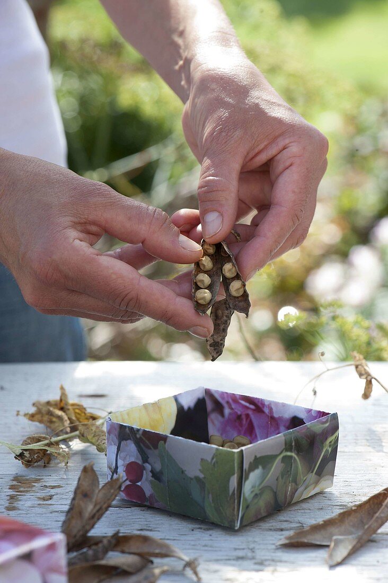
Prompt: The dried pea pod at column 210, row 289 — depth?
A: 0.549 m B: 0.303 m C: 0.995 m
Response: A

